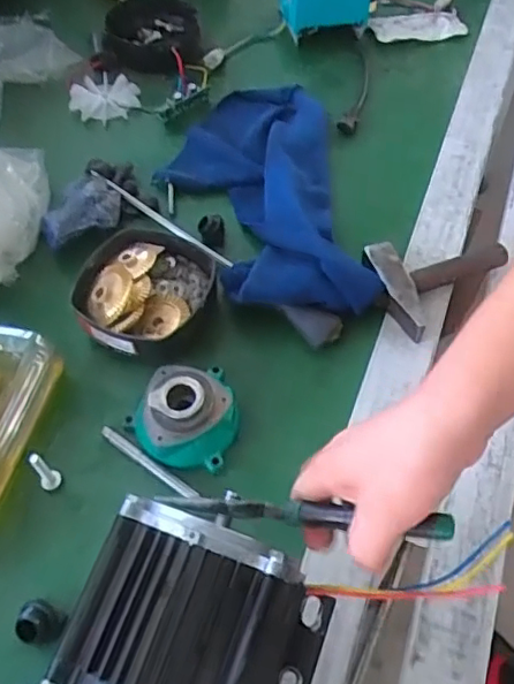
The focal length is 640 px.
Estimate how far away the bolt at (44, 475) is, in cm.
57.2
